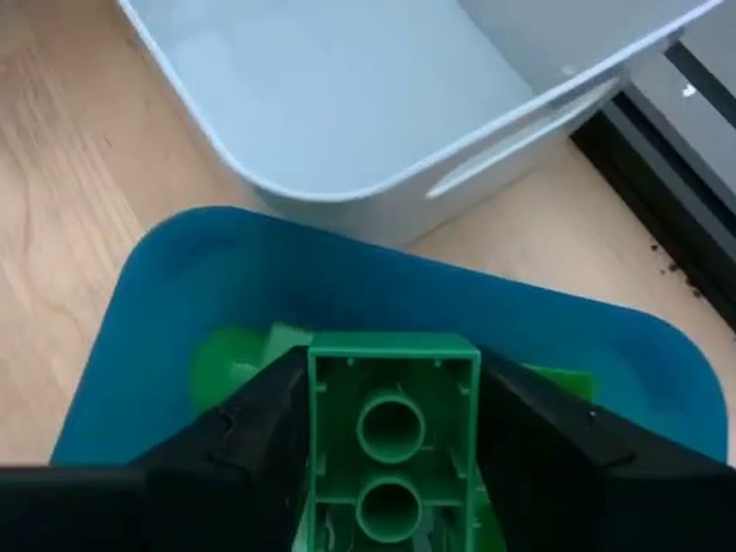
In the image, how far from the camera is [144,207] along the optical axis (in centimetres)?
17.3

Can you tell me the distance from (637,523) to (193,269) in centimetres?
9.9

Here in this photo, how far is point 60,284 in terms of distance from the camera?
0.529 feet

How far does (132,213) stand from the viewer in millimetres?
172

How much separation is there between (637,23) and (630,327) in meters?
0.097

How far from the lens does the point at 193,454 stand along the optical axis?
6.0cm

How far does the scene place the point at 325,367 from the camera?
3.76 inches

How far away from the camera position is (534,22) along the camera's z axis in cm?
18.6

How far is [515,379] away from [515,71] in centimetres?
15.6

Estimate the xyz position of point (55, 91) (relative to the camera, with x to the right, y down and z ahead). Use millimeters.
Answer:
(-120, -71, 184)

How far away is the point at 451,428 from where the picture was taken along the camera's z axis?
0.317ft

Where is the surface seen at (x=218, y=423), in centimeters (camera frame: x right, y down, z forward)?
(-2.1, 2.1, 6.8)

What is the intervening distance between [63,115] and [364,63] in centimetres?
11.7

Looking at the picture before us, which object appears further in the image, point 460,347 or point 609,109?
point 609,109

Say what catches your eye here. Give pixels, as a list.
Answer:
- blue bin (243, 292)

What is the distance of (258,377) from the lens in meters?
0.086

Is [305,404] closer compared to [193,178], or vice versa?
[305,404]

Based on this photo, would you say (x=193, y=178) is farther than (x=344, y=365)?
Yes
